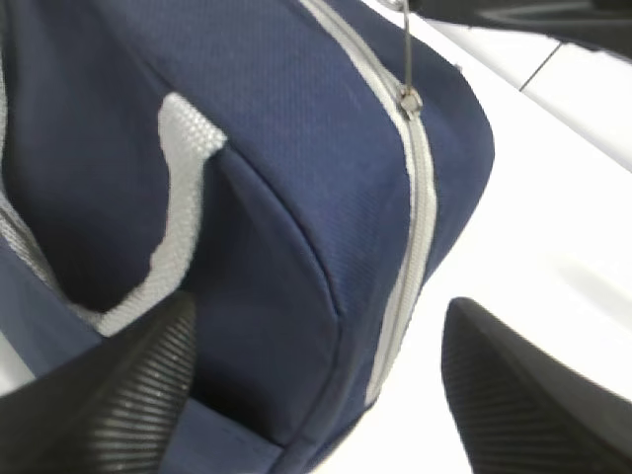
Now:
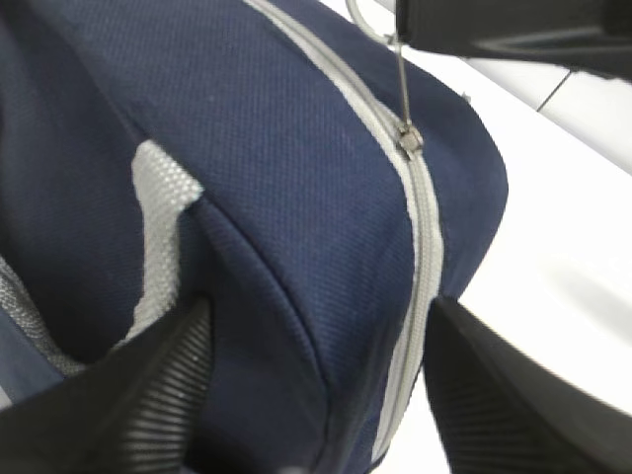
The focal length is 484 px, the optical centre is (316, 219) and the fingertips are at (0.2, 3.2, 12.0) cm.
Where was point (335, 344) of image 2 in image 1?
[345, 277]
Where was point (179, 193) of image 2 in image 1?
[204, 141]
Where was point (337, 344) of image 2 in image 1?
[347, 278]
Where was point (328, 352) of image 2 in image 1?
[339, 284]
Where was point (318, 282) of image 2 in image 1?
[331, 224]
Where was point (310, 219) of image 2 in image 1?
[323, 168]
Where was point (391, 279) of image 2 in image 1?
[391, 228]
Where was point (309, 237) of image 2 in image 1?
[322, 184]
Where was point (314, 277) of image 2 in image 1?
[327, 219]
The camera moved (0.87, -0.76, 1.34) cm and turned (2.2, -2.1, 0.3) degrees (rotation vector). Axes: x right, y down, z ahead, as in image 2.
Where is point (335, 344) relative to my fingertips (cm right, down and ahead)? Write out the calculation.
In image 1: (345, 277)
Lens distortion: small
Corrected for the turn = (345, 277) rotated by (-2.2, 2.1, -0.3) degrees = (363, 296)
Disparity in y = 296 - 344 = -48 px
Pixels from centre = 296 - 219 = 77 px
Depth = (focal length * move down - pixels from centre * move ahead) / disparity = (484 * (-0.76) - 77 * 1.34) / (-48) = (-367.84 - 103.18) / (-48) = -471.02 / (-48) = 9.8 cm
Right of the camera = (x - centre x) * depth / focal length = (335 - 316) * 9.8 / 484 = 0.4 cm
Down from the camera = (y - centre y) * depth / focal length = (344 - 219) * 9.8 / 484 = 2.5 cm
Offset = (right, down, depth) - fingertips = (0.4, 2.5, 9.8) - (0.2, 3.2, 12.0) = (0.2, -0.7, -2.2) cm
If I closed now, would that point be between the fingertips? maybe
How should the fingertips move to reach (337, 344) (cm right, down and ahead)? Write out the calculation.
In image 1: (347, 278)
Lens distortion: small
Corrected for the turn = (347, 278) rotated by (-2.2, 2.1, -0.3) degrees = (365, 297)
Disparity in y = 297 - 344 = -47 px
Pixels from centre = 297 - 219 = 78 px
Depth = (focal length * move down - pixels from centre * move ahead) / disparity = (484 * (-0.76) - 78 * 1.34) / (-47) = (-367.84 - 104.52) / (-47) = -472.36 / (-47) = 10.1 cm
Right of the camera = (x - centre x) * depth / focal length = (337 - 316) * 10.1 / 484 = 0.4 cm
Down from the camera = (y - centre y) * depth / focal length = (344 - 219) * 10.1 / 484 = 2.6 cm
Offset = (right, down, depth) - fingertips = (0.4, 2.6, 10.1) - (0.2, 3.2, 12.0) = (0.2, -0.6, -1.9) cm
If I closed now, would that point be between the fingertips? maybe
